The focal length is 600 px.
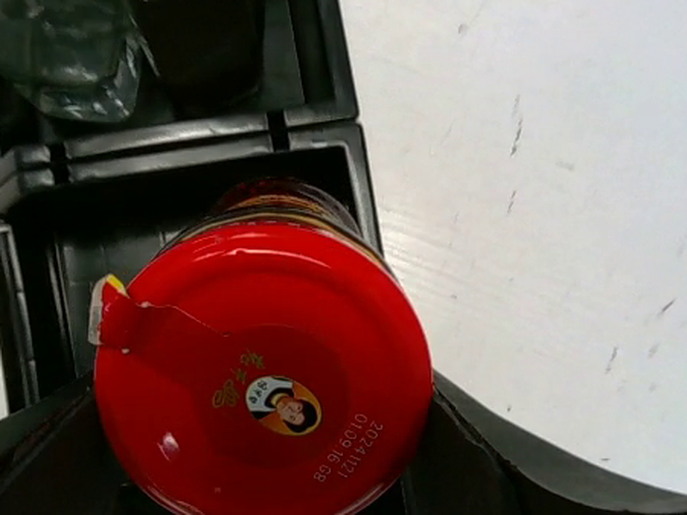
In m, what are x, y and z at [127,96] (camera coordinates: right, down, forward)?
(-0.107, -0.079, 0.294)

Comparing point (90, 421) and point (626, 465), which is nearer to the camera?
point (90, 421)

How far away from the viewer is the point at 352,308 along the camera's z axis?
0.106 metres

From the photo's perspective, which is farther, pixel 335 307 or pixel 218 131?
pixel 218 131

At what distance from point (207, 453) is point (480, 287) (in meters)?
0.249

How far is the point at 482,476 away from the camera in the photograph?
0.082 meters

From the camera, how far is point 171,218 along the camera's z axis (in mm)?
309

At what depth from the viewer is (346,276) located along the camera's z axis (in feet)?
0.347

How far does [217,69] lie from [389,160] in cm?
10.7

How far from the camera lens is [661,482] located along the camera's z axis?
33.8 cm

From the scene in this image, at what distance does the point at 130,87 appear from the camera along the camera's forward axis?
0.960 ft

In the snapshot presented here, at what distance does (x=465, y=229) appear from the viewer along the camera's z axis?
337 mm

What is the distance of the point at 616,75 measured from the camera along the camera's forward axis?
36.0cm

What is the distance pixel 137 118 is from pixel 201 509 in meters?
0.245

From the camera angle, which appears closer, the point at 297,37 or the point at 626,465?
the point at 297,37

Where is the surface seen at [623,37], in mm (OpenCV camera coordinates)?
(159, -125, 363)

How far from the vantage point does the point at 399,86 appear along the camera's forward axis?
0.341 metres

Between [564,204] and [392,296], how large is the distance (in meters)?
0.266

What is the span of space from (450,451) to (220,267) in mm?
50

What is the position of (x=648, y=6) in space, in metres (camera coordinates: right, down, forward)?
(0.174, -0.143, 0.367)

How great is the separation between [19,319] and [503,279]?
9.77 inches

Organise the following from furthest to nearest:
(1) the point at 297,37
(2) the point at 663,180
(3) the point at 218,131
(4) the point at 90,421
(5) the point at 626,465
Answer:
(2) the point at 663,180, (5) the point at 626,465, (1) the point at 297,37, (3) the point at 218,131, (4) the point at 90,421

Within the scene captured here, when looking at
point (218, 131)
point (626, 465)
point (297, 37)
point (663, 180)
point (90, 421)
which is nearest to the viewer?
point (90, 421)
